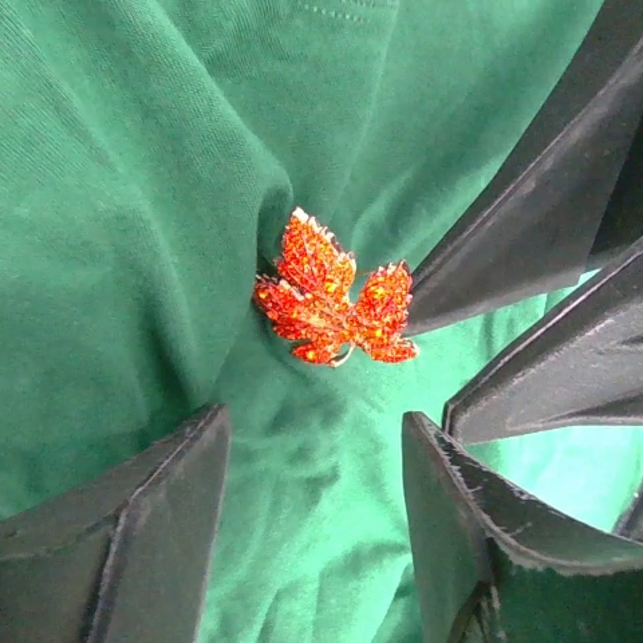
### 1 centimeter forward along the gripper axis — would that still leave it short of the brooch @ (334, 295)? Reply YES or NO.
YES

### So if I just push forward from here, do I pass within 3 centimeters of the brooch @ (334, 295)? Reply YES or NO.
YES

